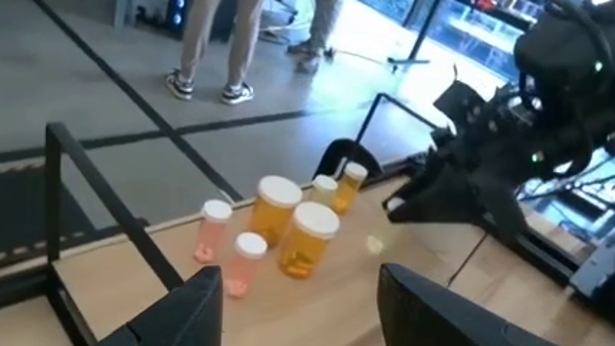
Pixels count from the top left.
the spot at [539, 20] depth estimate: 40.7 centimeters
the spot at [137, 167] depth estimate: 195.7 centimeters
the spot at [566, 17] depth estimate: 38.9 centimeters
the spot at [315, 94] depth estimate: 331.0 centimeters
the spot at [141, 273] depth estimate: 39.7 centimeters
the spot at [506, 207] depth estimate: 38.0 centimeters
